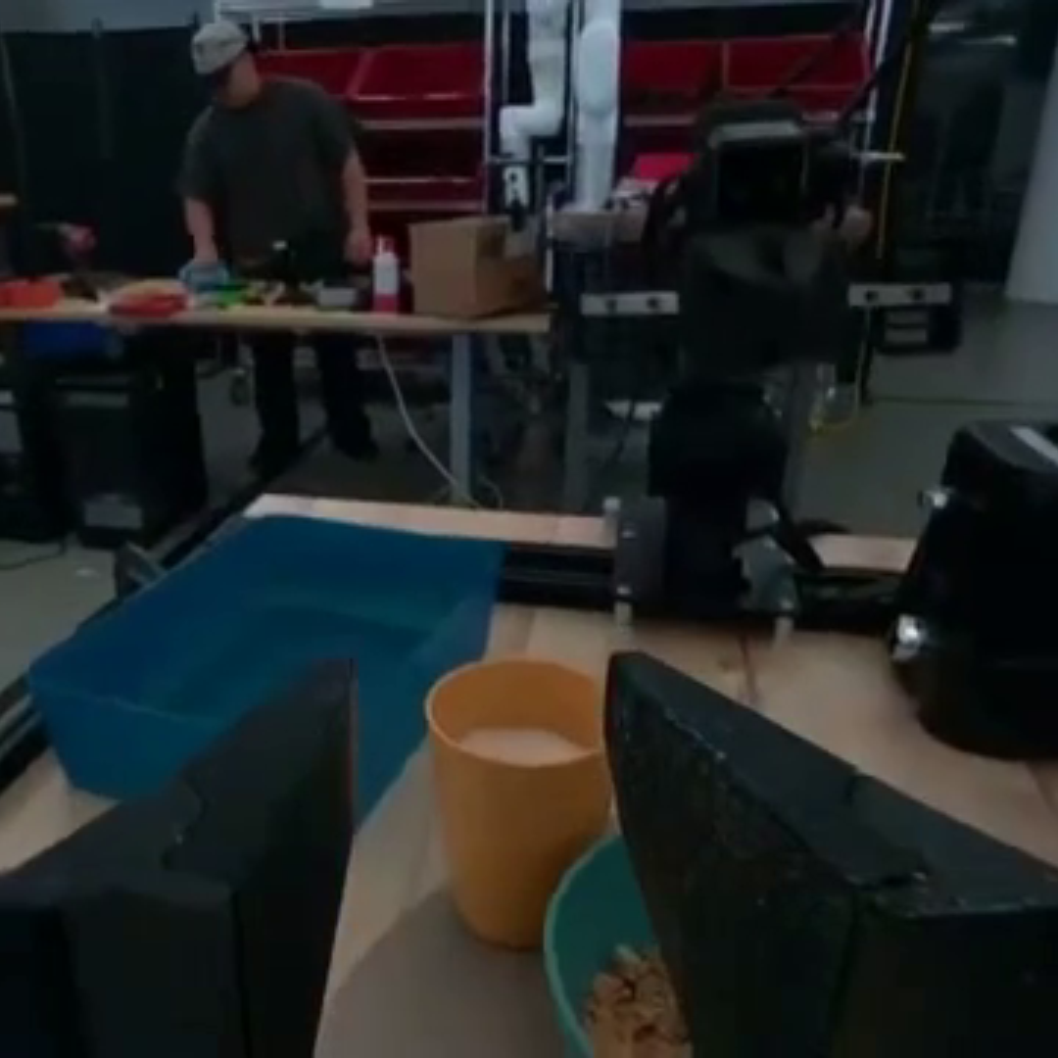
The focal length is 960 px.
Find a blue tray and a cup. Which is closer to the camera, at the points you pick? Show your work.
Blue tray: at (310, 589), depth ≈ 70.9 cm
Cup: at (512, 709), depth ≈ 40.8 cm
Compare the depths: 40.8 < 70.9
Closer: cup
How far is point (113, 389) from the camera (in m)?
2.922
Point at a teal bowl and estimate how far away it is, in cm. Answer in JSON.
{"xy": [598, 912], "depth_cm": 34.3}
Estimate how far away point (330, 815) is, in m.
0.086
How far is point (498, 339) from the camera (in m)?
3.148
